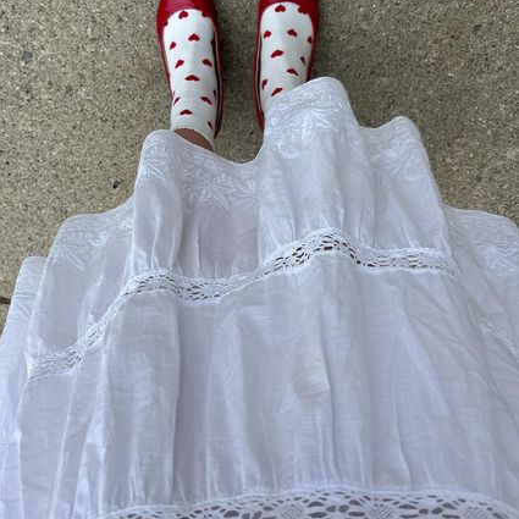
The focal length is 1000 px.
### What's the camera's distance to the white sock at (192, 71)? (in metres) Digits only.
1.28

